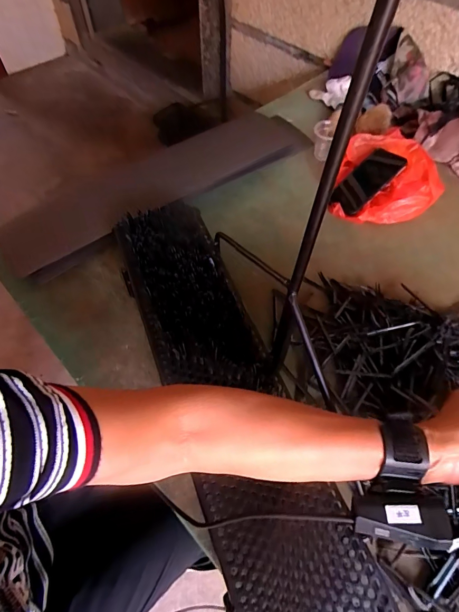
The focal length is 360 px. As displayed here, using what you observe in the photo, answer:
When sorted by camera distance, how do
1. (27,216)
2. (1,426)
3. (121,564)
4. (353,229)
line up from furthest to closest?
(353,229) > (27,216) > (121,564) > (1,426)

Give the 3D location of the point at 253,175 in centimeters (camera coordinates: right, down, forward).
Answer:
(5.1, -27.8, 77.1)

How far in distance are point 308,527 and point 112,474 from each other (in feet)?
0.792

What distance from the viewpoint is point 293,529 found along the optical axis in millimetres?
372

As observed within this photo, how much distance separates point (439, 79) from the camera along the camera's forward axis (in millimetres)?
911

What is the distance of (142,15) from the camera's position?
2.273 meters

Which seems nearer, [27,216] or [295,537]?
[295,537]

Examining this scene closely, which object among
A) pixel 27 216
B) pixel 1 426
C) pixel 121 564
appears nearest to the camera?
pixel 1 426

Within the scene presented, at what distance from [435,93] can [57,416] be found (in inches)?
44.69

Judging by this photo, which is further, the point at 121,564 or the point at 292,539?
the point at 121,564

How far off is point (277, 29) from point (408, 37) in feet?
1.502

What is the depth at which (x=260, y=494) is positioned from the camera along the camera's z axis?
390 millimetres

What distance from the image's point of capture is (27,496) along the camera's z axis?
0.201m

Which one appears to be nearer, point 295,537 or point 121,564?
point 295,537

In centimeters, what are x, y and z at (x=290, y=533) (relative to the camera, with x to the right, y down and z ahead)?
(6.2, 23.2, 37.0)

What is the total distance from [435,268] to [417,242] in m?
0.067

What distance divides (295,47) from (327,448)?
129.0 cm

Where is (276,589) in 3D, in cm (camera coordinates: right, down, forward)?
(4.5, 26.9, 34.5)

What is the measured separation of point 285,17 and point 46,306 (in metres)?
1.165

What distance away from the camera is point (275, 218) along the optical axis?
730 mm

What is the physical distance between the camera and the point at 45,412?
0.664 feet

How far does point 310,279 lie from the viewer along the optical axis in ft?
2.119

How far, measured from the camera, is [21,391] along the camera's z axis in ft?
0.668
